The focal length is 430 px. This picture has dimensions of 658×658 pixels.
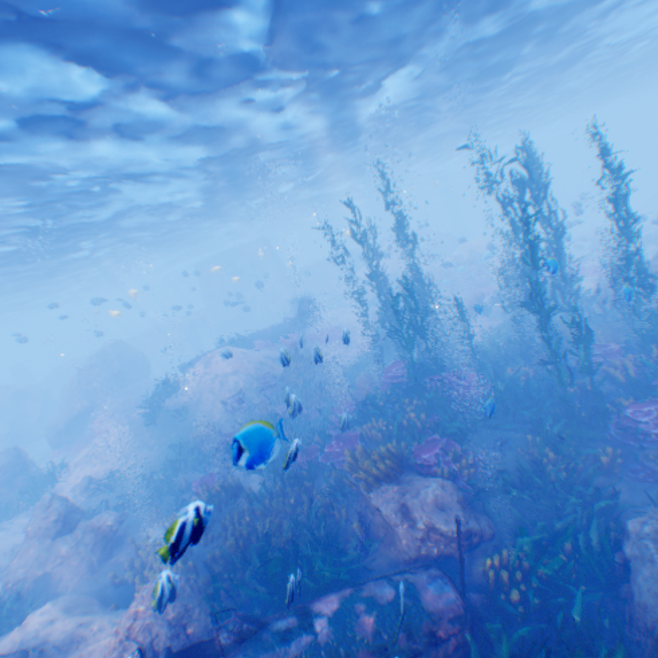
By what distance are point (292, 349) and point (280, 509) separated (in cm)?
1554

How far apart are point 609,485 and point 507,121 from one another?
37.1m

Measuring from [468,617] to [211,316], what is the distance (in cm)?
4301

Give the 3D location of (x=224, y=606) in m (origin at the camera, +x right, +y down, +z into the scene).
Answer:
(-2.05, 5.41, 8.28)

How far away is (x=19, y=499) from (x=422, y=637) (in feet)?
63.7

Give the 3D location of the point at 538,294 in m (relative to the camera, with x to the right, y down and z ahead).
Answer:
(5.10, -0.85, 10.78)

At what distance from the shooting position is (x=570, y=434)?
1154 centimetres

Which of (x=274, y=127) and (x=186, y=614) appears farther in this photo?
(x=274, y=127)

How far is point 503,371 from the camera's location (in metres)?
14.9

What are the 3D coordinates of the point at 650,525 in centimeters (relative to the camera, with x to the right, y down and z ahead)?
(527, 324, 732)

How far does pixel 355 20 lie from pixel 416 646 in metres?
15.3

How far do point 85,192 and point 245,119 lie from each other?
26.6ft

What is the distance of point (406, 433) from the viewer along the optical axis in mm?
11370

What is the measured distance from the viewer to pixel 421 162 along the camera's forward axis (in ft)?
146

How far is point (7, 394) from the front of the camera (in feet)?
115

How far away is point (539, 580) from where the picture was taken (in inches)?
308

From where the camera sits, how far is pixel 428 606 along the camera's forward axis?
668 centimetres

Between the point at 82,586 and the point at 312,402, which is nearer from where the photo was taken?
the point at 82,586

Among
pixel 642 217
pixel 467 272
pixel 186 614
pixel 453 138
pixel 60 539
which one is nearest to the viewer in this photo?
pixel 186 614

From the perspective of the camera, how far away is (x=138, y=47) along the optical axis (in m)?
10.4

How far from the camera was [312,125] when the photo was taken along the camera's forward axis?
20861 mm

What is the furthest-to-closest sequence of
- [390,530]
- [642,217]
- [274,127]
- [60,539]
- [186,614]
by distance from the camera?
1. [642,217]
2. [274,127]
3. [60,539]
4. [390,530]
5. [186,614]

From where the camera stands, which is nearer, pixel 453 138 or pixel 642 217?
pixel 642 217
